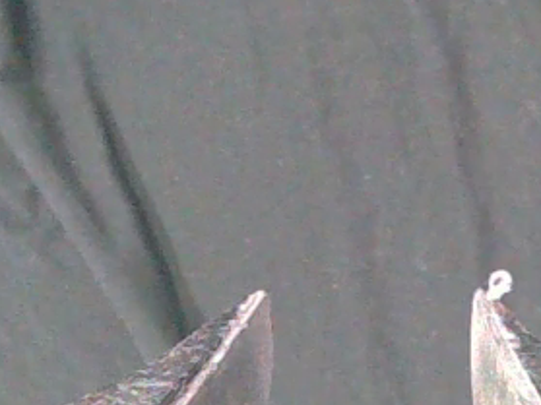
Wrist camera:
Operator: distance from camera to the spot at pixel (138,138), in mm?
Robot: around 351 mm
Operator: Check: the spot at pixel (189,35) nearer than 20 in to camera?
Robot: yep
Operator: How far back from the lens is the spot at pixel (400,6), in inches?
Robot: around 12.4 in
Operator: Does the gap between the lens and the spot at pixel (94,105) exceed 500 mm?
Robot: nope
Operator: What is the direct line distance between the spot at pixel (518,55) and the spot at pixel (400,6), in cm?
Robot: around 5.4 cm
